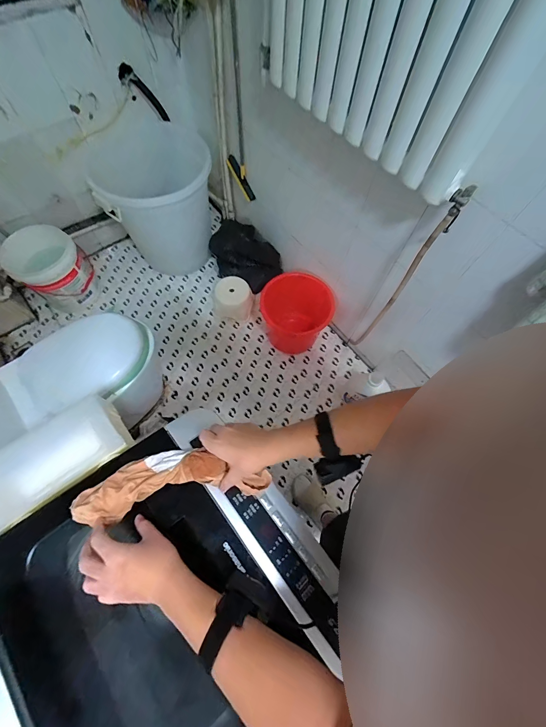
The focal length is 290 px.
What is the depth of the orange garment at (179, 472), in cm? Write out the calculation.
Edge pixels: (70, 512), (268, 471)
True size ~ 35.2 cm
Apparent size = sqrt((268 - 70)**2 + (512 - 471)**2) = 202 px
Depth = focal length * true size / apparent size = 290 * 35.2 / 202 = 50.5 cm
